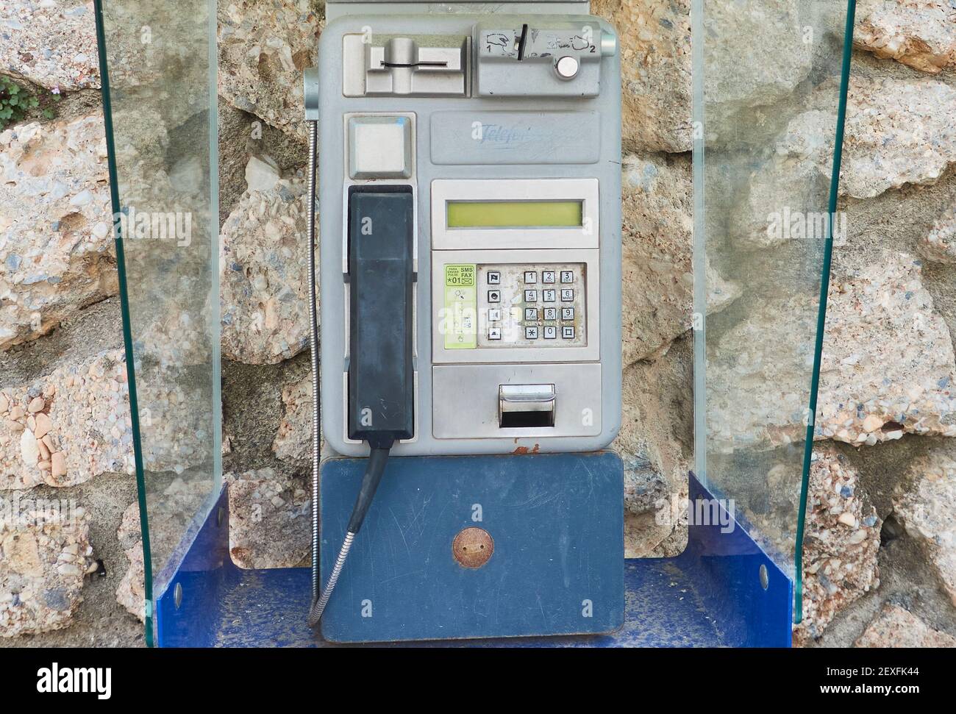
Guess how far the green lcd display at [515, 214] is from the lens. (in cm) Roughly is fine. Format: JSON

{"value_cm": 109}

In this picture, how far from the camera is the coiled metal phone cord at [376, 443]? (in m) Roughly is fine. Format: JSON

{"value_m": 1.08}

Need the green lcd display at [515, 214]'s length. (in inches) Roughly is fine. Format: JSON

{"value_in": 4}

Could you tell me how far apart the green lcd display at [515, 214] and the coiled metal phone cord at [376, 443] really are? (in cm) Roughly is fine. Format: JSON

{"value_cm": 23}

